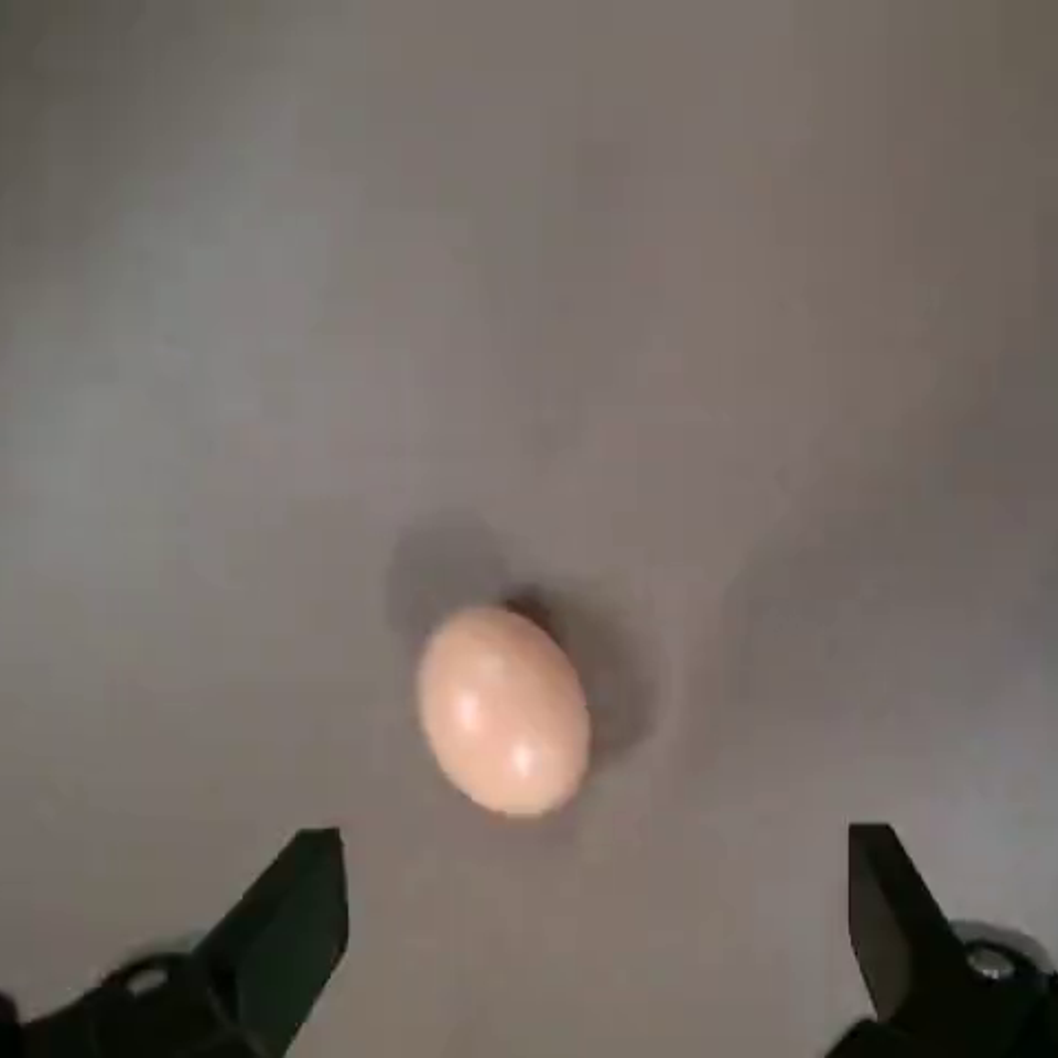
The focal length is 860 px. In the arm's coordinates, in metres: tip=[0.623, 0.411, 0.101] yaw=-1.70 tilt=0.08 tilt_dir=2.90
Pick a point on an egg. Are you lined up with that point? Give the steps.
Egg: at (503, 710)
Spot straight below the gripper: (625, 653)
Error right in the image ~ -0.030 m
Error up in the image ~ -0.003 m
Image right, in the arm's axes = (cos(yaw), sin(yaw)) = (cos(-1.70), sin(-1.70)) = (-0.129, -0.992)
Image up, in the arm's axes = (-sin(yaw), cos(yaw)) = (0.992, -0.129)
Move = error right * image right + error up * image up = -0.030 * (-0.129, -0.992) + (-0.003) * (0.992, -0.129) = (0.001, 0.030) m
Target = tip + move = (0.623, 0.411) + (0.001, 0.030) = (0.624, 0.441) m
Length of the move = sqrt(0.001**2 + 0.030**2) = 0.030 m
Lined up (within 0.02 m)? 0.030 >= 0.02, so no
